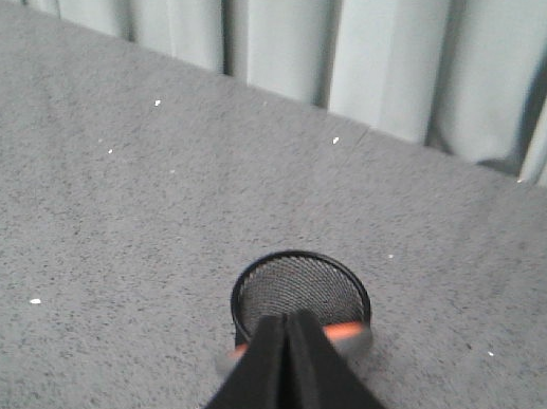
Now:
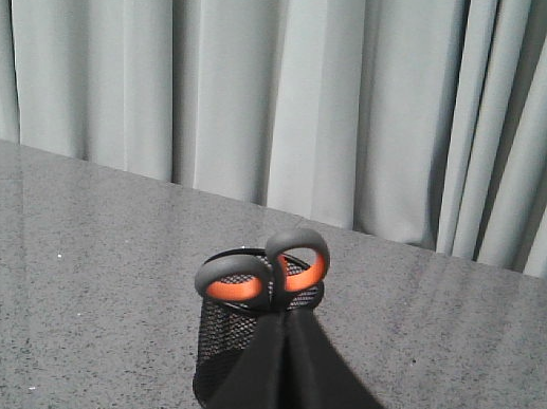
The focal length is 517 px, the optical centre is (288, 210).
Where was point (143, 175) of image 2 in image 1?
[192, 64]
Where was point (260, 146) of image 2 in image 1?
[324, 38]
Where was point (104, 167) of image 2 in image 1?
[150, 52]
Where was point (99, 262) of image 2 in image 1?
[144, 202]
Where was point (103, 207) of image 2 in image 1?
[148, 117]
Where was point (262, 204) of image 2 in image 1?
[324, 106]
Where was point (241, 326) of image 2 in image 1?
hidden
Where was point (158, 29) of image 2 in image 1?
out of view
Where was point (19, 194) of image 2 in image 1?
[62, 99]
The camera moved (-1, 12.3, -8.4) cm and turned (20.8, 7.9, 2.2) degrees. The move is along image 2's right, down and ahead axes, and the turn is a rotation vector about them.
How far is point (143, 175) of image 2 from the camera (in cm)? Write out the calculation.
In image 1: (192, 64)
Lens distortion: small
Corrected for the turn = (192, 64) rotated by (-20.8, -7.9, -2.2) degrees = (118, 259)
Shift in y = 259 - 175 = 84 px
Pixels from centre = 259 - 210 = 49 px
Depth = (focal length × move down - pixels from centre × move ahead) / shift = (517 × 12.3 - 49 × (-8.4)) / 84 = (6359.1 - (-411.6)) / 84 = 6770.7 / 84 = 80.6 cm
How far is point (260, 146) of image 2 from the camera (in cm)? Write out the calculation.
In image 1: (324, 38)
Lens distortion: small
Corrected for the turn = (324, 38) rotated by (-20.8, -7.9, -2.2) degrees = (249, 232)
Shift in y = 232 - 146 = 86 px
Pixels from centre = 232 - 210 = 22 px
Depth = (focal length × move down - pixels from centre × move ahead) / shift = (517 × 12.3 - 22 × (-8.4)) / 86 = (6359.1 - (-184.8)) / 86 = 6543.9 / 86 = 76.1 cm
